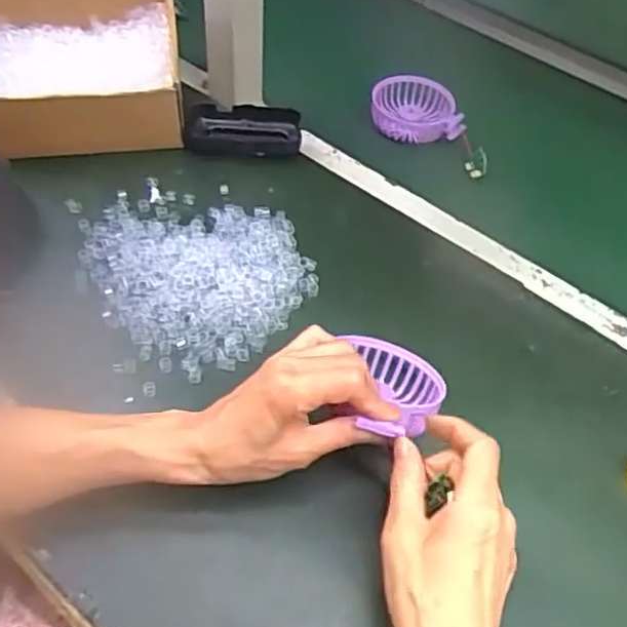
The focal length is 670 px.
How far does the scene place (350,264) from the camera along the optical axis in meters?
0.573

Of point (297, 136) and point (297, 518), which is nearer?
point (297, 518)

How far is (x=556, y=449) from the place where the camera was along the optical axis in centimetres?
48.3

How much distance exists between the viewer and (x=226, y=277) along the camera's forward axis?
53.7 cm

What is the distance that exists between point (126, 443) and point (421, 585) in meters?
0.189

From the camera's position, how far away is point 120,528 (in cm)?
43.8

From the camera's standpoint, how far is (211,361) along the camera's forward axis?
50.9cm

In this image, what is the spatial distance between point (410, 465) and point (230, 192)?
0.328m

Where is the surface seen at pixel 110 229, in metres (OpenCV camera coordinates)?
(-0.172, -0.072, 0.579)

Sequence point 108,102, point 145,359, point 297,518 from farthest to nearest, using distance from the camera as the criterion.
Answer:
point 108,102, point 145,359, point 297,518

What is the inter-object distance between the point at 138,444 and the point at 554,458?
286mm

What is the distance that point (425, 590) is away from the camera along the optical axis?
1.125ft

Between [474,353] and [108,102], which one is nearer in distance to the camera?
[474,353]

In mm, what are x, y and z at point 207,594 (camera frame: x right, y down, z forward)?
(-63, 168, 418)

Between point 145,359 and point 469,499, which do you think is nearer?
point 469,499

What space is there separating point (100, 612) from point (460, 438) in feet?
0.765

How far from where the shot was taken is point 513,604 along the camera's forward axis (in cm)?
43.3

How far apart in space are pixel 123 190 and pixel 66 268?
9.4 cm

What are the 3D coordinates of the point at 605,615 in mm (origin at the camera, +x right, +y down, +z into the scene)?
(182, 187, 421)

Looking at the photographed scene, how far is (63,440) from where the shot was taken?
1.369 feet

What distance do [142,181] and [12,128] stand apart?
11.9cm

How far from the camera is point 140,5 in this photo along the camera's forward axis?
0.712 meters

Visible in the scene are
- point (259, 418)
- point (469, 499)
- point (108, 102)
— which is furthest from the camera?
point (108, 102)
